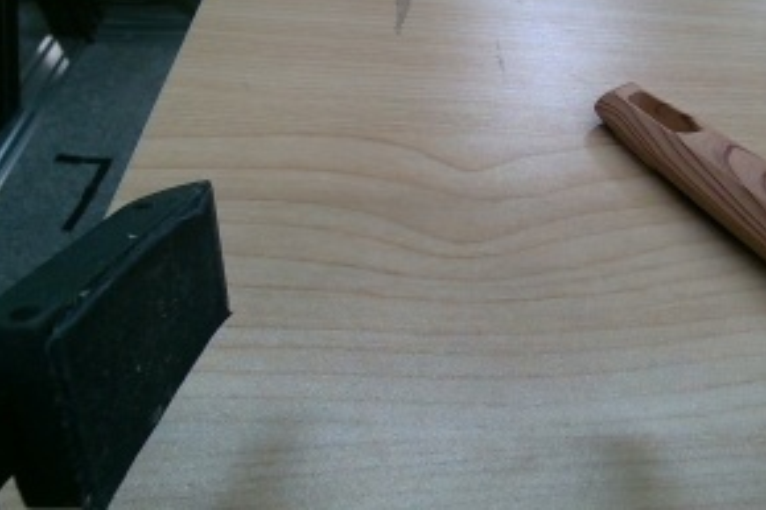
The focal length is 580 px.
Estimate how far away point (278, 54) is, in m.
0.191
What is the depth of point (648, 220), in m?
0.154
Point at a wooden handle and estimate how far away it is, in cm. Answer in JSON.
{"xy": [740, 188], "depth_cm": 14.5}
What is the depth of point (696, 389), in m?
0.123
